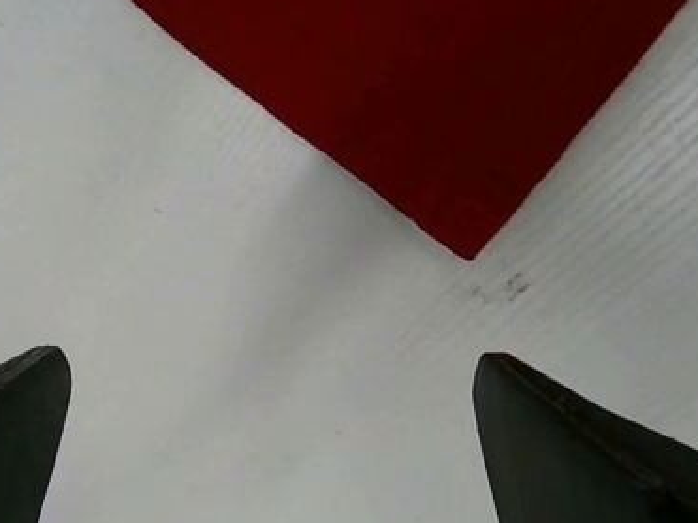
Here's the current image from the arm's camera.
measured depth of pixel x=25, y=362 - 12.9 cm
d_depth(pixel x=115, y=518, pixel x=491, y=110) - 9.2 cm
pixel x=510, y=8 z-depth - 20.3 cm
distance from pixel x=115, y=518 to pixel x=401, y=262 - 17.4 cm
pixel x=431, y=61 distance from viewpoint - 21.2 cm
